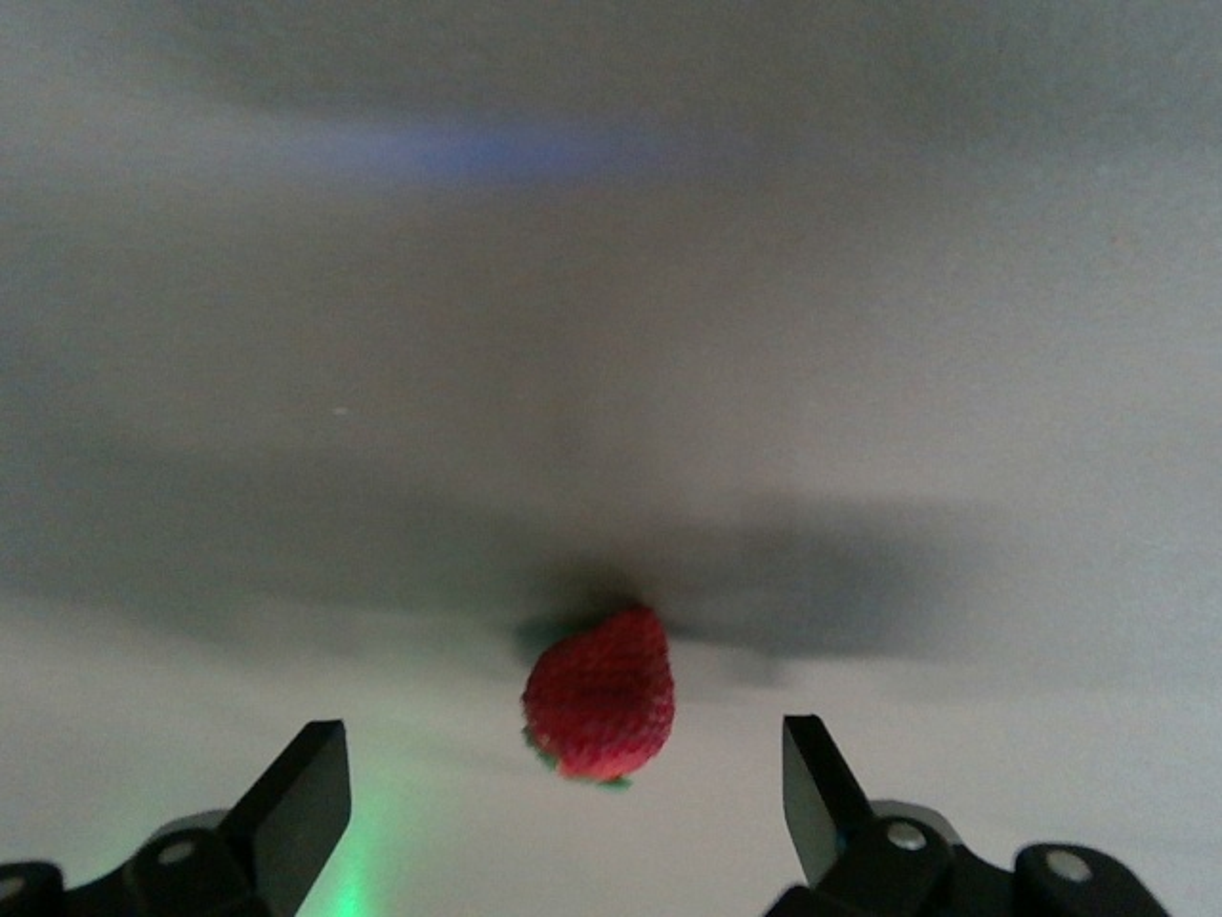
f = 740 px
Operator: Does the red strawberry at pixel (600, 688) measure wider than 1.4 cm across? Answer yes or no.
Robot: yes
